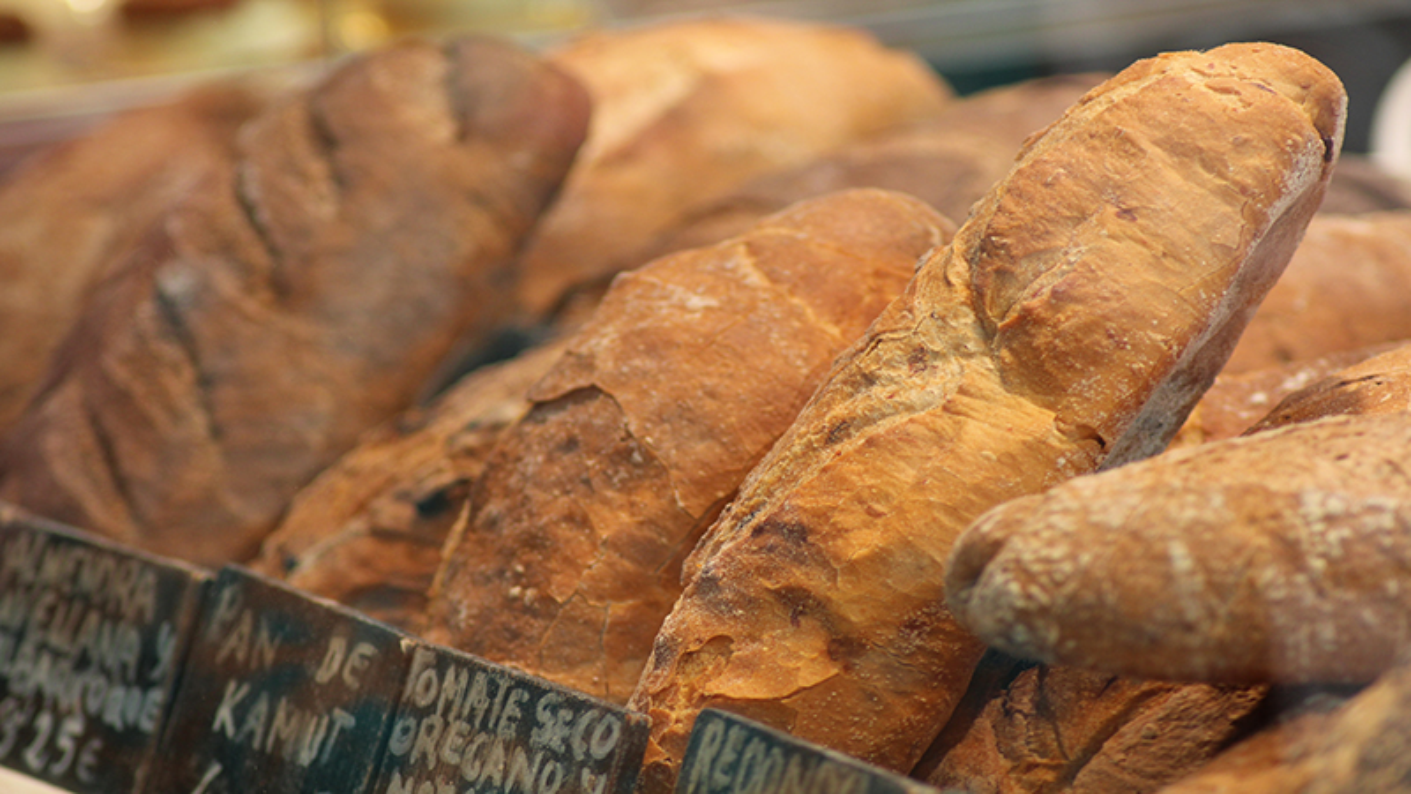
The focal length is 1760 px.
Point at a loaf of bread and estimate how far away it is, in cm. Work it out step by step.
Position in the image: (662, 434)
Endpoints: (471, 651), (873, 191)
Apparent size = √((873 − 471)² + (651 − 191)²) = 611 px
Real size ≈ 23.0 cm
Distance = focal length × real size ÷ apparent size = 1760 × 23.0 ÷ 611 = 66.3 cm
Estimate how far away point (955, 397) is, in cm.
57.4
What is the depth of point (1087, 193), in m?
0.570
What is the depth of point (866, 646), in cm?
57.3
